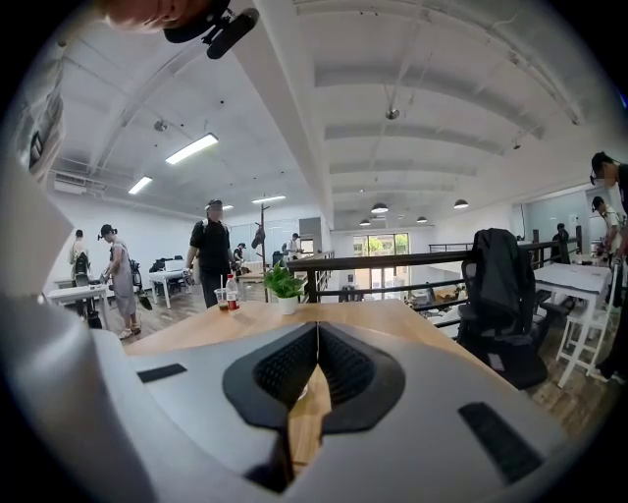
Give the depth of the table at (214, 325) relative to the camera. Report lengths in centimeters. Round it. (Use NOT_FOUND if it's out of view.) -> 55 cm
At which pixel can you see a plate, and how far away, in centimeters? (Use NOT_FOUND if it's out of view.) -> NOT_FOUND
